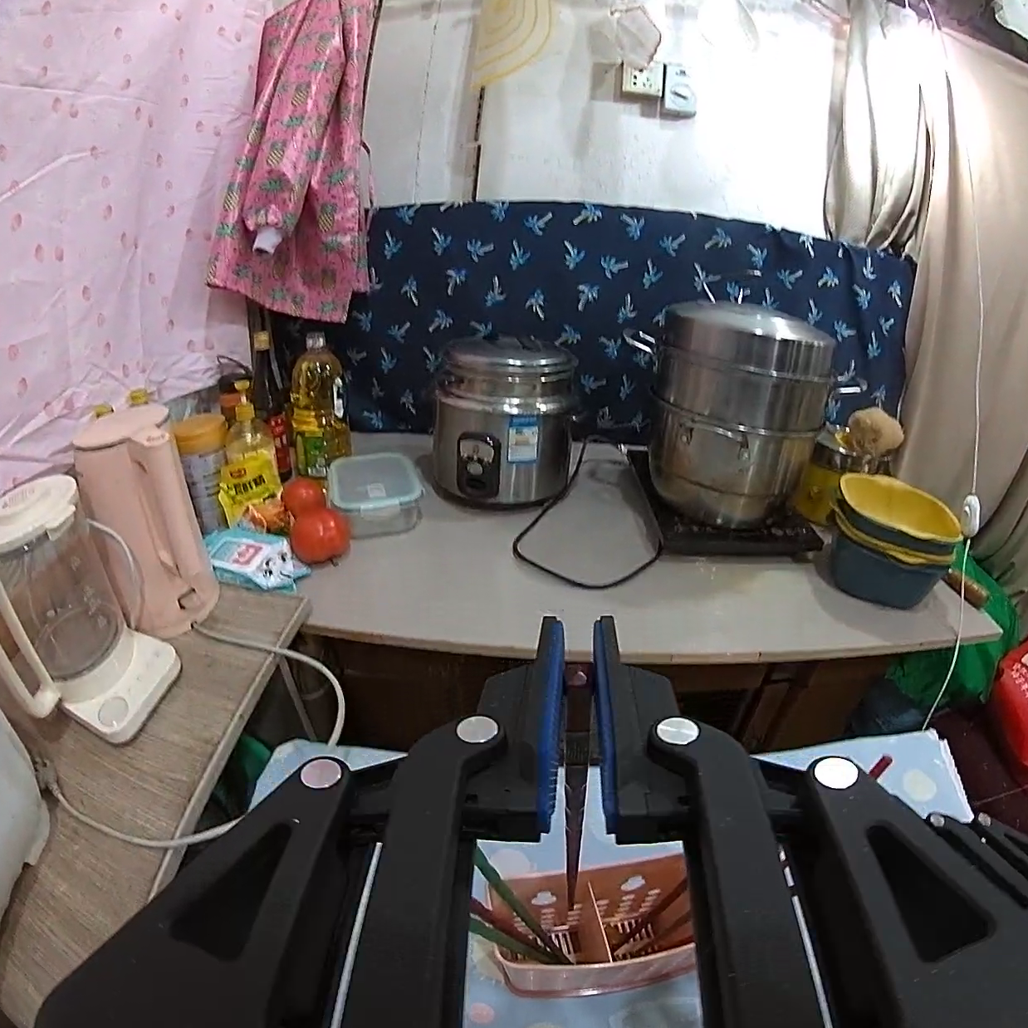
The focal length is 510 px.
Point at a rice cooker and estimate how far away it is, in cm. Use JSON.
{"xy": [505, 424], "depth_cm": 77.6}
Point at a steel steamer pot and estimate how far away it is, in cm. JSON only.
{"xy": [736, 424], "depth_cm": 69.2}
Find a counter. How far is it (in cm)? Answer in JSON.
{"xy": [495, 599], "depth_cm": 65.0}
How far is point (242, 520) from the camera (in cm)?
65.7
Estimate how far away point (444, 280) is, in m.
0.943
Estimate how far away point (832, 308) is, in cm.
94.5
